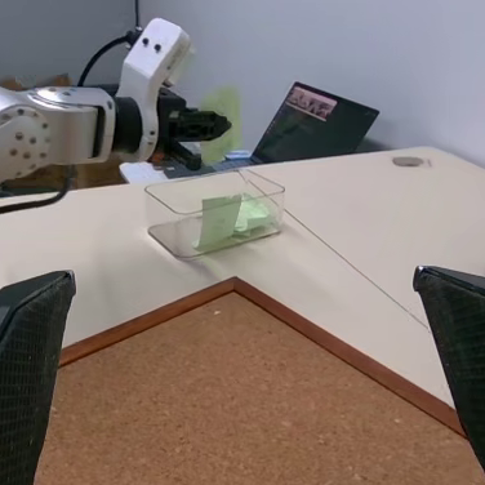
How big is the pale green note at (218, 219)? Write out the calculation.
Real size: about 5.9 cm
Edges: (214, 248), (222, 198)
Size in pixels = sqrt((222 - 214)^2 + (248 - 198)^2) = 51 px
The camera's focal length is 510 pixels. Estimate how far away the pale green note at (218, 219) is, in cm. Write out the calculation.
Distance from the camera = focal length * real size / size in pixels = 510 * 5.9 / 51 = 59.0 cm
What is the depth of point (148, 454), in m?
0.307
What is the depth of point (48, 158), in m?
0.392
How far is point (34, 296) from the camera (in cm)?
8.2
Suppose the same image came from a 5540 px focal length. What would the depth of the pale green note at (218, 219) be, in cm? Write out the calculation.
Distance from the camera = focal length * real size / size in pixels = 5540 * 5.9 / 51 = 640.9 cm
